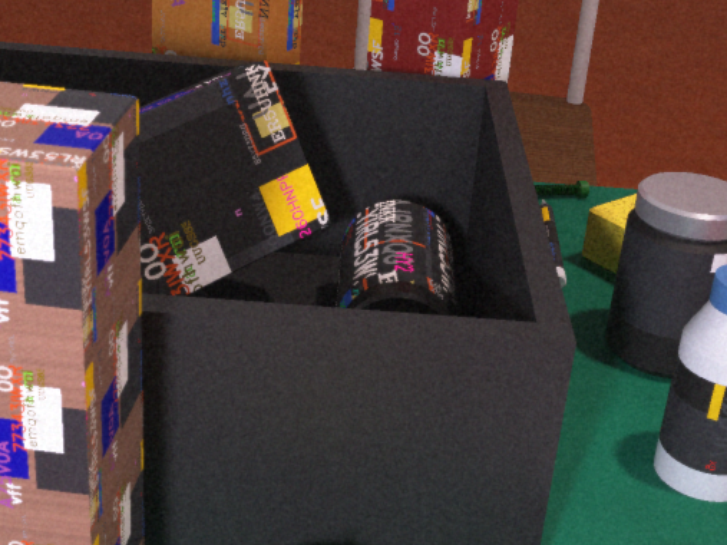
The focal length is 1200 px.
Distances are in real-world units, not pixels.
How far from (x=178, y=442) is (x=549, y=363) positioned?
14.4 cm

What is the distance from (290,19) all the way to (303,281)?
0.561ft

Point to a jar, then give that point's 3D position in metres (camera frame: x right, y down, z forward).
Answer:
[673, 263], at (0.159, -0.005, 0.613)

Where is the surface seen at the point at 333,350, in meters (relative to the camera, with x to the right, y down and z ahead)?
(-0.011, 0.029, 0.439)

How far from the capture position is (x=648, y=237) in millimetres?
619

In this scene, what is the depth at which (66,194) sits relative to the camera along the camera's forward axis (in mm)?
321

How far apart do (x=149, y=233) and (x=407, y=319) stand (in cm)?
19.4

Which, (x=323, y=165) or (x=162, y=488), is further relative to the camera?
(x=323, y=165)

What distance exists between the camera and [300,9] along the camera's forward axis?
0.76m

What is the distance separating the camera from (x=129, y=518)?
42.5 centimetres

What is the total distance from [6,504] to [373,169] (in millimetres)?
386

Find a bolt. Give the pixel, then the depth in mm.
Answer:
(564, 190), 852 mm

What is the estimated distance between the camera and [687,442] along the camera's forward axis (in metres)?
0.55

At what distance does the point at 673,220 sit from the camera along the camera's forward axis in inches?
23.90

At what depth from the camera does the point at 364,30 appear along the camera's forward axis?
208.3 cm

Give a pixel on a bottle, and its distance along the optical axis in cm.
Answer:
(723, 386), 52.7 cm

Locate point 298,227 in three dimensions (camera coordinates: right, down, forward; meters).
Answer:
(-0.034, -0.024, 0.623)

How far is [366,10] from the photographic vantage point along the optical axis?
206.6 cm
